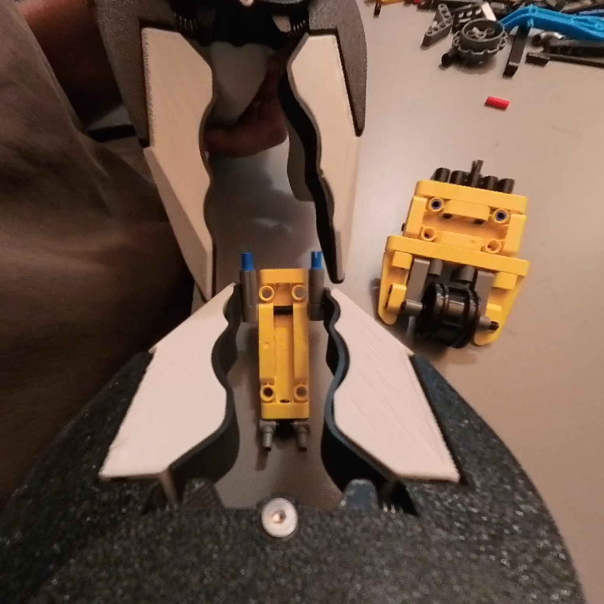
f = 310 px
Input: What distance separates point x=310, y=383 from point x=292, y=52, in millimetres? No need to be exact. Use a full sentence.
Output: Measured point to point, point x=310, y=383 and point x=292, y=52 are 154 mm apart.
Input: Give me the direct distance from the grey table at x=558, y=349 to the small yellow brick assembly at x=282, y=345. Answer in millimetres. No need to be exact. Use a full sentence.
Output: From the grey table at x=558, y=349 to the small yellow brick assembly at x=282, y=345 it is 146 mm.
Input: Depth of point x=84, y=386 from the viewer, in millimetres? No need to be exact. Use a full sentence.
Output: Relative to the camera, point x=84, y=386 sits at a depth of 130 mm.
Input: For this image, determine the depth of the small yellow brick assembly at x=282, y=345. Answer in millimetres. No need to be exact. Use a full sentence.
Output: The camera is separated from the small yellow brick assembly at x=282, y=345 by 150 mm.
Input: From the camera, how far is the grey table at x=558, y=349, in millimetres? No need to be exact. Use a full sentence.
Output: The image puts the grey table at x=558, y=349 at a depth of 171 mm.
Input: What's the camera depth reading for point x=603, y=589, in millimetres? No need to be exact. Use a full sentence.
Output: Point x=603, y=589 sits 127 mm from the camera.
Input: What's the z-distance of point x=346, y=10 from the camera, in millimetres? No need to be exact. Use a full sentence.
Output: Looking through the camera, point x=346, y=10 is about 139 mm away.
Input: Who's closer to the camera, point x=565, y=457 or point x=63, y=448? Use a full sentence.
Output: Of point x=565, y=457 and point x=63, y=448, the lower depth value goes to point x=63, y=448.
